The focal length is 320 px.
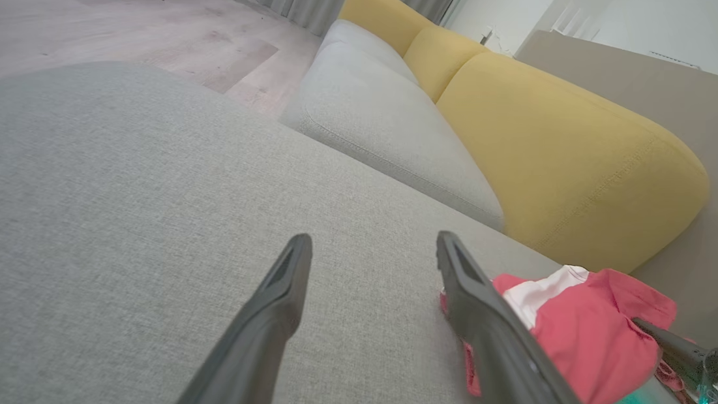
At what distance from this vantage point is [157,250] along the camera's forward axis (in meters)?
0.198

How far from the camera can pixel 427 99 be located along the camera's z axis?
1397mm

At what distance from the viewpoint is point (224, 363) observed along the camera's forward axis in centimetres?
6.1

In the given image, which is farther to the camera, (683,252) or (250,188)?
(683,252)

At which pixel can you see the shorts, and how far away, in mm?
[580,331], 241 mm

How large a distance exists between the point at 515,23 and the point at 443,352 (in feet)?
7.205

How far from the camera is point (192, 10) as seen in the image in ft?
6.399

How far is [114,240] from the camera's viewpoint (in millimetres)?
189

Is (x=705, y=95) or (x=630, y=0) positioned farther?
(x=630, y=0)

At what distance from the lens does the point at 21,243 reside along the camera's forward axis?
0.165 m

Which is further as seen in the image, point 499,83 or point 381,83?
point 499,83

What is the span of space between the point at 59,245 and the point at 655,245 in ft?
3.306

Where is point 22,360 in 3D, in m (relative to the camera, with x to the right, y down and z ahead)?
(-0.145, 0.068, 0.131)

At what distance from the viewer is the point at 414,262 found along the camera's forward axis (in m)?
0.308

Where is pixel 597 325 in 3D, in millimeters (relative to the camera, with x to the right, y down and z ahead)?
(198, 102, 247)

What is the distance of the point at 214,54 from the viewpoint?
1.575 metres

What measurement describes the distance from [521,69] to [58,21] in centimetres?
163.5

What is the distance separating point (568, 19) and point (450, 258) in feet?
6.986
